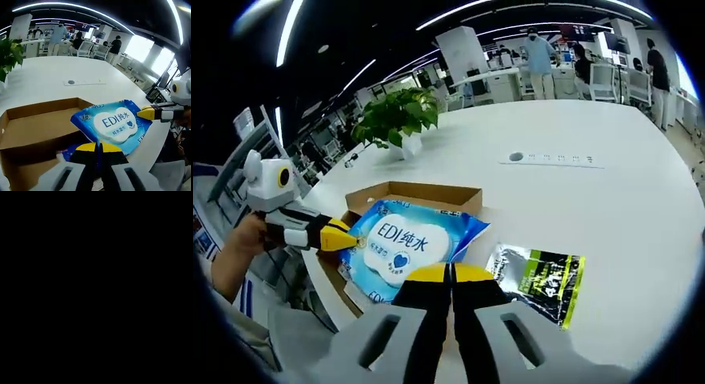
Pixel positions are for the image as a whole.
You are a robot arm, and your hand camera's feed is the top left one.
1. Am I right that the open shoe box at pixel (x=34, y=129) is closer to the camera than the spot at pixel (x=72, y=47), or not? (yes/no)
Yes
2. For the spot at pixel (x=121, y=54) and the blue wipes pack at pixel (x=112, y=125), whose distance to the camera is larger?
Looks like the spot at pixel (x=121, y=54).
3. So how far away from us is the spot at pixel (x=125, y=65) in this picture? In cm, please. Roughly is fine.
It's roughly 412 centimeters from the lens.
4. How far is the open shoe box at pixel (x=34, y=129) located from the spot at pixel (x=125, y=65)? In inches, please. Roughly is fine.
It's about 183 inches.
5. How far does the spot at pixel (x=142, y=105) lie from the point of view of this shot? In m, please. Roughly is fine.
Maybe 0.55 meters.
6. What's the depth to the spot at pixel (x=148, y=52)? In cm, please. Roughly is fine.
Around 346 centimeters.
